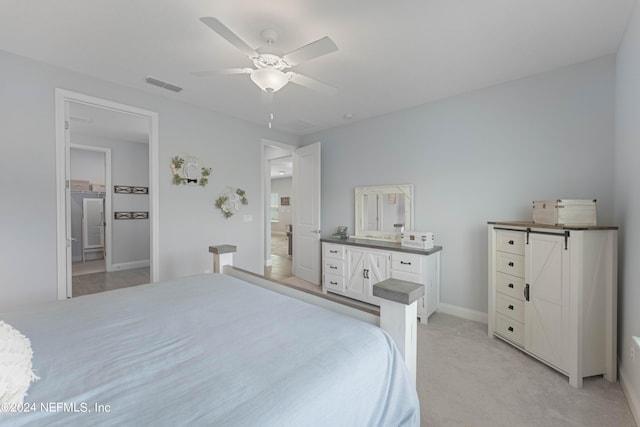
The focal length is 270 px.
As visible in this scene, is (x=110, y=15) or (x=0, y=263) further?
(x=0, y=263)

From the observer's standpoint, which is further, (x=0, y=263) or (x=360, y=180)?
(x=360, y=180)

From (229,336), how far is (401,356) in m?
0.76

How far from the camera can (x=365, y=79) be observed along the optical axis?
2.76 m

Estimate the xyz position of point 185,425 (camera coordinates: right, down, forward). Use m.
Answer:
(-0.34, 0.54, 0.69)

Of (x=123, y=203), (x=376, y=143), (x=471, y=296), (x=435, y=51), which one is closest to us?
(x=435, y=51)

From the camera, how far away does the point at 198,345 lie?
110 centimetres

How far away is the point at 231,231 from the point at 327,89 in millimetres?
2550

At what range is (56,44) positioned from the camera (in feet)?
7.20

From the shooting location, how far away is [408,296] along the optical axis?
3.83ft

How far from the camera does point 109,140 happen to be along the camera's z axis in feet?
17.4

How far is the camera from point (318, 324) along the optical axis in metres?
1.27

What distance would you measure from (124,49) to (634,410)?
174 inches

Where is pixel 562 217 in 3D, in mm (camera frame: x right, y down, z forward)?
(1892, 31, 2111)

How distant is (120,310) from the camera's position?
1.48m

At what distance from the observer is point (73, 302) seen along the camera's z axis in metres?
1.60

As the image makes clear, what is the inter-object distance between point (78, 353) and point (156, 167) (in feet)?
8.50

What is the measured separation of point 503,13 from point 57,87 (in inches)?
149

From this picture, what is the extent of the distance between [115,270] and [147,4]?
204 inches

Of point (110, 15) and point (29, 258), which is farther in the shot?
point (29, 258)

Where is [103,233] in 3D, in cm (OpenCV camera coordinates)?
(-488, 45, 610)

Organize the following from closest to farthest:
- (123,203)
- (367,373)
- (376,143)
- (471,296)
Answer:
(367,373)
(471,296)
(376,143)
(123,203)

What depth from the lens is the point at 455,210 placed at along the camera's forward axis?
10.6ft
